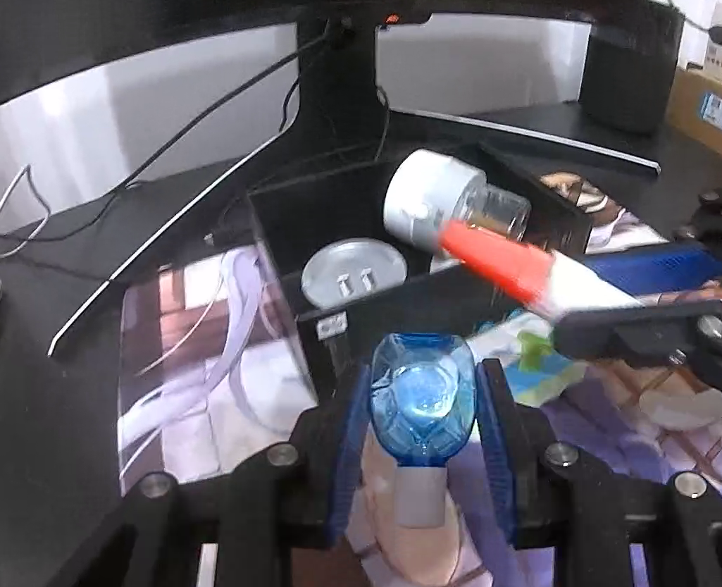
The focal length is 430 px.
Input: Find the depth of point [427, 516]. Reply in plain English.
Output: That's 3.8 inches.
Input: What's the z-distance of point [92, 430] from the camera? Reply in plain English.
Output: Looks like 8.5 inches.
Input: Point [156, 552] vs point [328, 384]: is the first one nearer the camera?
Output: Yes
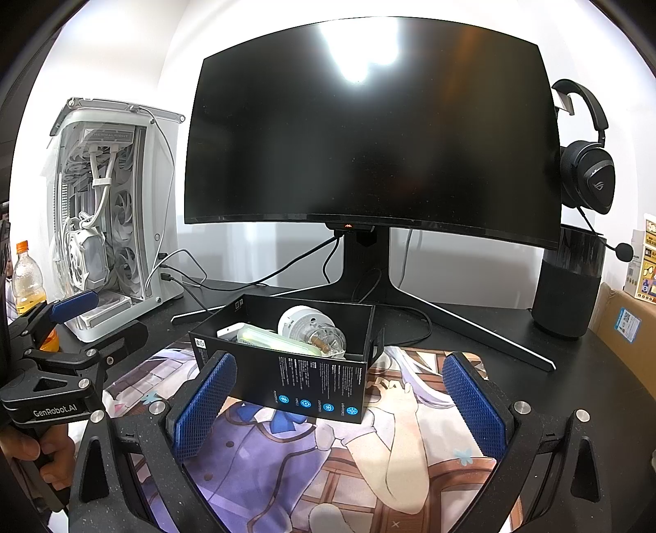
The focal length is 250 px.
Input: Find the depth of point [281, 151]. Reply in plain English.
Output: That's 12.2 inches.
Input: What's the z-distance of point [481, 192] from the camera? Reply in plain English.
Output: Looks like 10.4 inches.
Input: Point [427, 119] vs point [310, 496]: is the first one nearer the camera?
Output: No
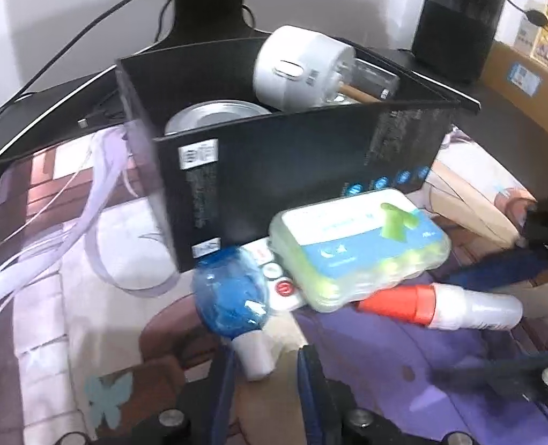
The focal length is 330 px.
Input: Find the depth of point [313, 91]. Reply in plain English.
Output: That's 6.7 inches.
Input: What's the z-distance of point [33, 83] from the camera? Reply in plain English.
Output: Looks like 16.5 inches.
Input: Point [263, 54] vs point [197, 181]: is the first one nearer the camera?
Output: No
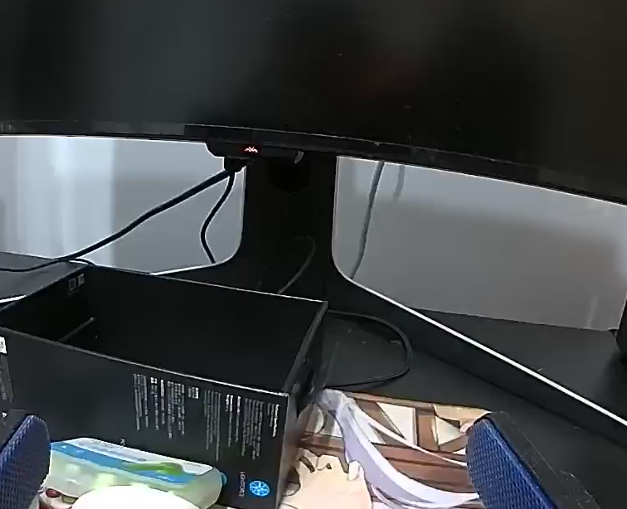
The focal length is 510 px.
Input: Find the depth of point [496, 81]. Reply in plain English.
Output: That's 11.8 inches.
Input: What's the z-distance of point [290, 413] from the camera? Reply in plain English.
Output: Looks like 8.5 inches.
Input: Point [45, 356] vs point [582, 16]: is the first one nearer the camera?
Output: Yes
